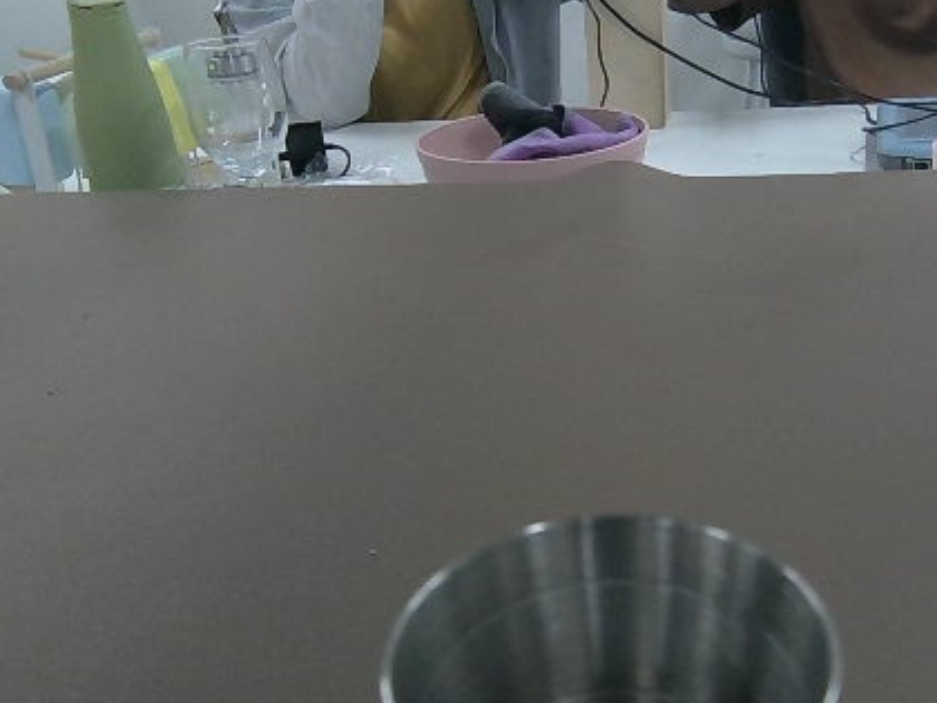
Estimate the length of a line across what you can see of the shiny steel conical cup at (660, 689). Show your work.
True span ≈ 4.6 cm
Endpoints: (382, 689), (837, 689)
Apparent span = 837 - 382 = 455 px
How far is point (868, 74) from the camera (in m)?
1.613
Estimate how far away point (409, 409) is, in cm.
41.4
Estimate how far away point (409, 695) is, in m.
0.112
